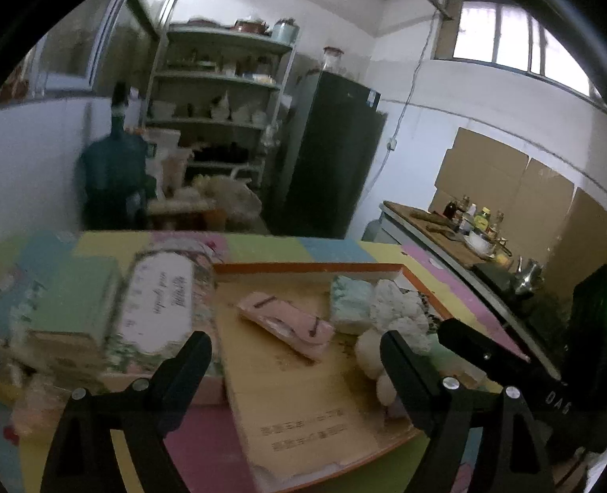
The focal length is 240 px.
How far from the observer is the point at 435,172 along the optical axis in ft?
4.841

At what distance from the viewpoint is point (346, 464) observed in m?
0.124

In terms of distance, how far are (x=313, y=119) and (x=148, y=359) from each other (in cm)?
179.8

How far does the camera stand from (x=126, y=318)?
0.428 ft

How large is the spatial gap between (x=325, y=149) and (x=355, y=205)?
2.189 ft

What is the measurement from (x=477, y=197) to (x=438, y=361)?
138.0 cm

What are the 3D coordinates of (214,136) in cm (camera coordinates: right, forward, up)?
(-70.5, 172.5, 90.3)

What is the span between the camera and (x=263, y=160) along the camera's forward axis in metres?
1.811

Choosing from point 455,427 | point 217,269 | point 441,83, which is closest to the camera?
point 455,427

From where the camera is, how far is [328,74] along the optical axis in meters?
1.414

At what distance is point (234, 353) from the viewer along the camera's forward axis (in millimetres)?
194

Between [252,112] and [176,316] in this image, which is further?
[252,112]

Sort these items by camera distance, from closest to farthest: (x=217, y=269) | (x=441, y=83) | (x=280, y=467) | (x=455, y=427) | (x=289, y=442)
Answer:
(x=455, y=427), (x=280, y=467), (x=289, y=442), (x=217, y=269), (x=441, y=83)

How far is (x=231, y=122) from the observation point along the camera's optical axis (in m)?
1.566

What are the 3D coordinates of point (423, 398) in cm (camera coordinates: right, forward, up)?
(4.2, 6.4, -5.1)

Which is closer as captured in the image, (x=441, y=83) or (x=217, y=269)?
(x=217, y=269)

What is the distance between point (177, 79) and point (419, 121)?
6.177 ft

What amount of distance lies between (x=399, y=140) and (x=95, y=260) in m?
2.063

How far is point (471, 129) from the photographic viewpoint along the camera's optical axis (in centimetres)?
116.8

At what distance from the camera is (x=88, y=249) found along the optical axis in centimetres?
24.8

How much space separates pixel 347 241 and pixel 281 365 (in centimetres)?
32.1

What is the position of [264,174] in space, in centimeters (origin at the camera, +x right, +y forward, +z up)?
(-32.8, 201.7, 62.3)
